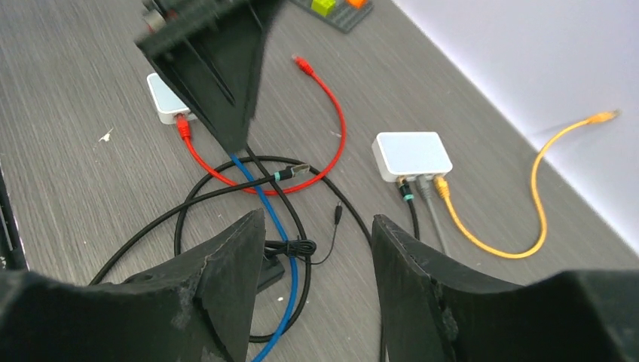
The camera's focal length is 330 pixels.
Does pixel (429, 253) or pixel (347, 31) sit farther from the camera?
pixel (347, 31)

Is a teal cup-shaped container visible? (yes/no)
no

Range to the white switch seen at (411, 153)?
~17.9 inches

Give the pixel coordinates of a free plug.
(299, 170)

